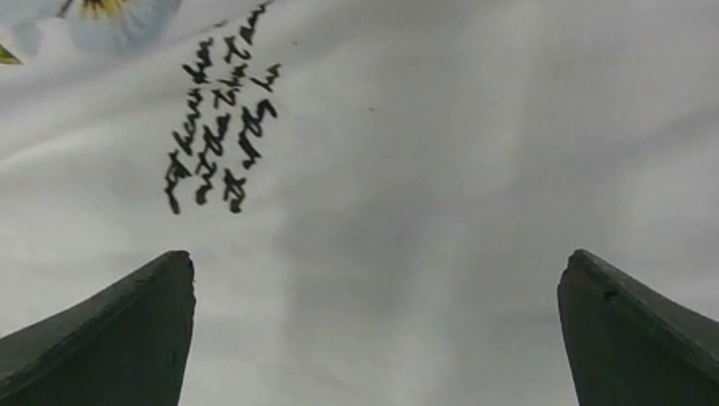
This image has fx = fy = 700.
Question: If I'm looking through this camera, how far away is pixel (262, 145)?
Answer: Pixel (262, 145) sits about 187 mm away.

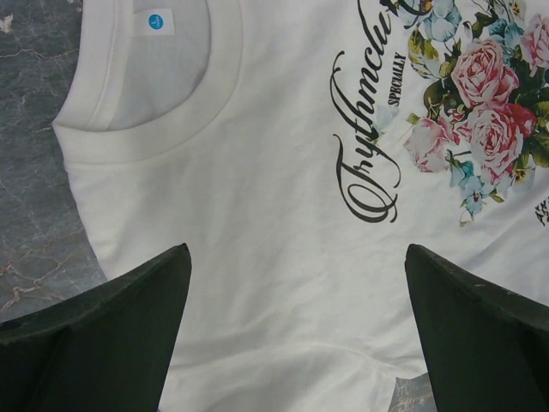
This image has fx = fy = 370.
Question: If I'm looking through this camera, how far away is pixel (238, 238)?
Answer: Pixel (238, 238) sits about 282 mm away.

